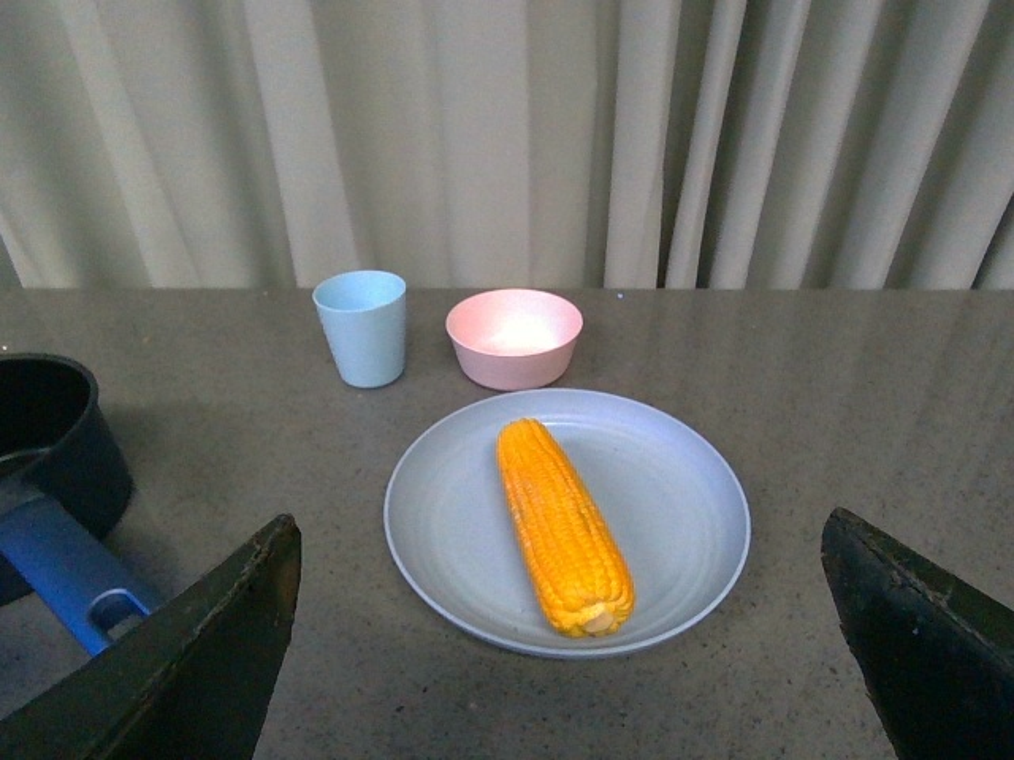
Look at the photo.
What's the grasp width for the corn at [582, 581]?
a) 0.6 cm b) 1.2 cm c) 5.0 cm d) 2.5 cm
c

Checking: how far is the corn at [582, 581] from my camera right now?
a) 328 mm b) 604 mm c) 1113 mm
a

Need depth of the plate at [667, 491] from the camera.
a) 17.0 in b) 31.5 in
a

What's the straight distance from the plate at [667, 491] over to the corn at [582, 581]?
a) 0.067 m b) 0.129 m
b

